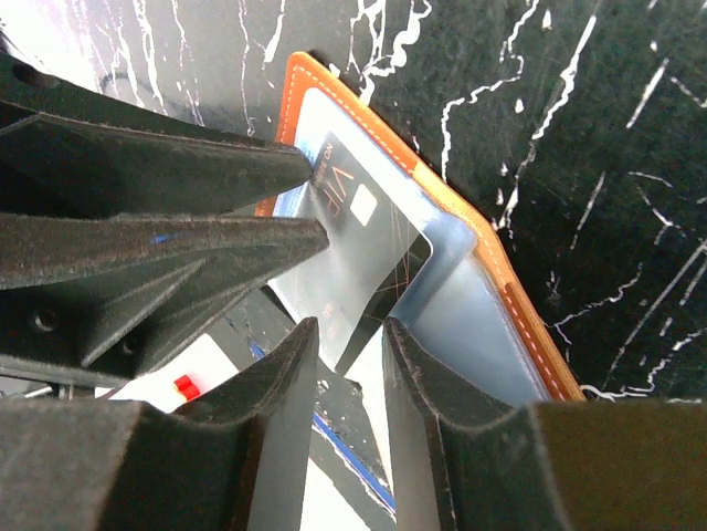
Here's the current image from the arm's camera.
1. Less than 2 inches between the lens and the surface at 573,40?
nope
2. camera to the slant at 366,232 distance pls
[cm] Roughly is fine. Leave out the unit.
14
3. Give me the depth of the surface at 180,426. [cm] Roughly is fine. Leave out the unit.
4
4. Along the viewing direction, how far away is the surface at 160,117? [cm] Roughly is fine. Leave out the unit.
13
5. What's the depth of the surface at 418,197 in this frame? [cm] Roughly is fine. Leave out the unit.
12
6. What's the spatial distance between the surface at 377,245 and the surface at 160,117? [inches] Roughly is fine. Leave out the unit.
3
